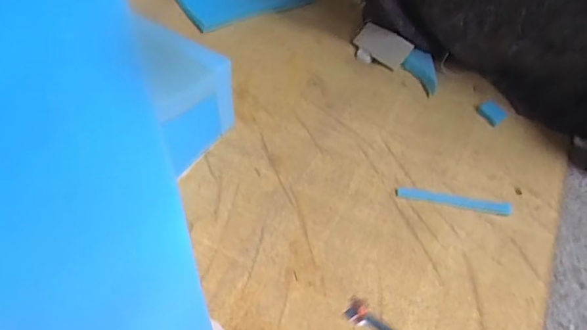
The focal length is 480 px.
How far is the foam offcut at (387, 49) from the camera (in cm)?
128.7
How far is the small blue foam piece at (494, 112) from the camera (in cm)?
121.1
